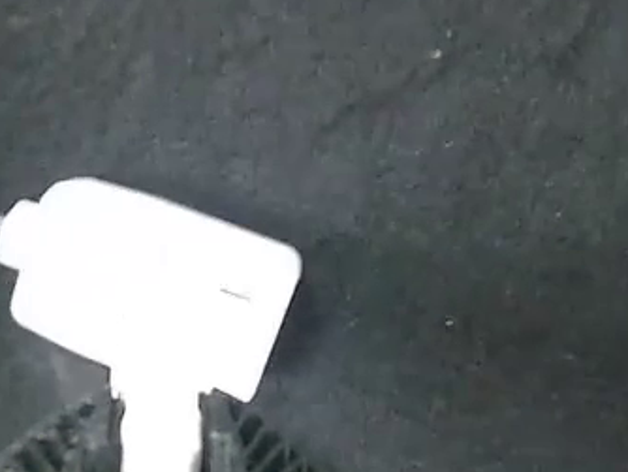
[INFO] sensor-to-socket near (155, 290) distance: 14.9 cm
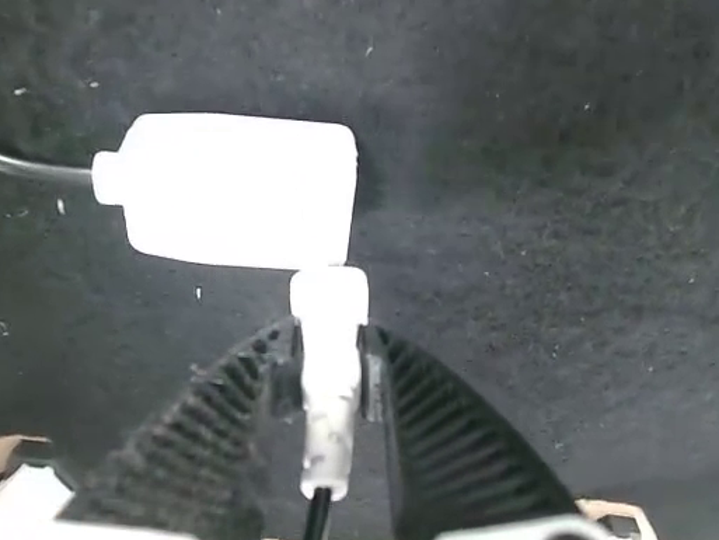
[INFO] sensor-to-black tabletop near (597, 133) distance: 14.5 cm
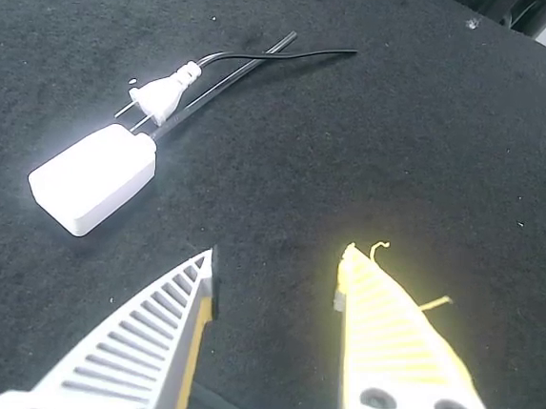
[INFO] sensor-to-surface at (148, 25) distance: 27.9 cm
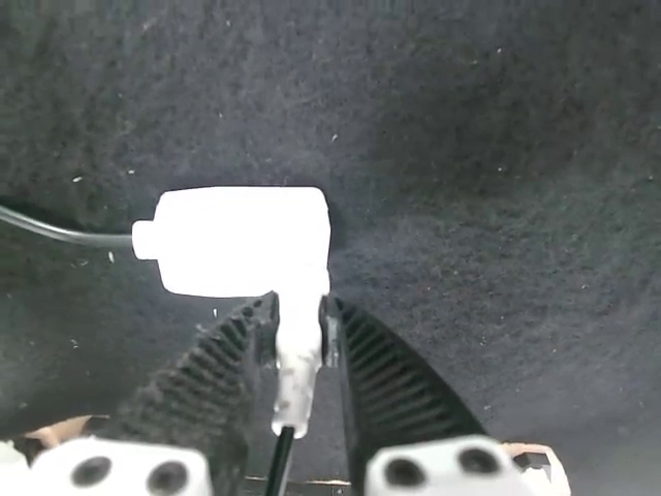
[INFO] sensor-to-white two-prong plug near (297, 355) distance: 12.4 cm
